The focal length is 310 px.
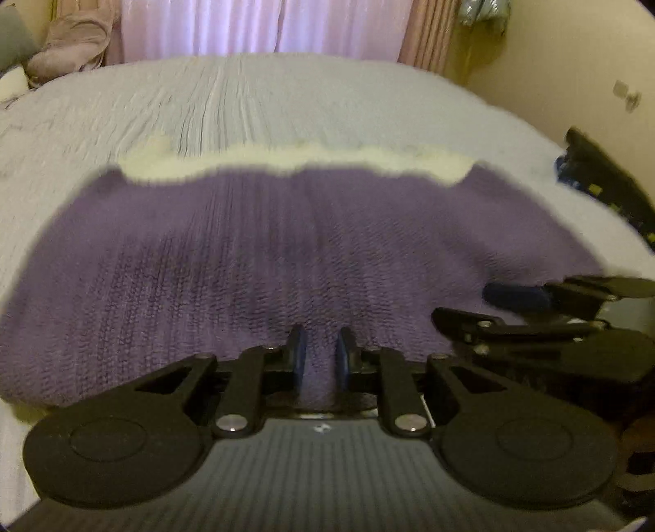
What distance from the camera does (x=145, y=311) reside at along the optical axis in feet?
0.442

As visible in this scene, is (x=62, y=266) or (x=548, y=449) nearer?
(x=548, y=449)

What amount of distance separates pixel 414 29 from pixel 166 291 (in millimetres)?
2000

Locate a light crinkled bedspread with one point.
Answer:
[246, 98]

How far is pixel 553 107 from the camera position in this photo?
3.882 ft

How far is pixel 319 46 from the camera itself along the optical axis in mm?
1445

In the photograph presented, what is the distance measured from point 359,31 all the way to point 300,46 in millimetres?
357

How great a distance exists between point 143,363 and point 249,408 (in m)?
0.077

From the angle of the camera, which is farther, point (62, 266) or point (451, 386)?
point (62, 266)

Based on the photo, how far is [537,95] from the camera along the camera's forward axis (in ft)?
4.080

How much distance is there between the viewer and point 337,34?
1403 mm

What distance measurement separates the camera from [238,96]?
0.531m

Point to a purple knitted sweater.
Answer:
(287, 262)

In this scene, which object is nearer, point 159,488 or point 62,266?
point 159,488

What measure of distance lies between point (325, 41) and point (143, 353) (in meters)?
1.859

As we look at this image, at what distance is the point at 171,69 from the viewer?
745 mm

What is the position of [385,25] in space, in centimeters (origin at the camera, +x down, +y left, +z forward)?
(-140.5, -37.9, 138.6)

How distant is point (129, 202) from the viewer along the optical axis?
0.675 ft

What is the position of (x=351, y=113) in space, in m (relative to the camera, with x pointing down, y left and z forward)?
(-0.266, -0.054, 0.498)
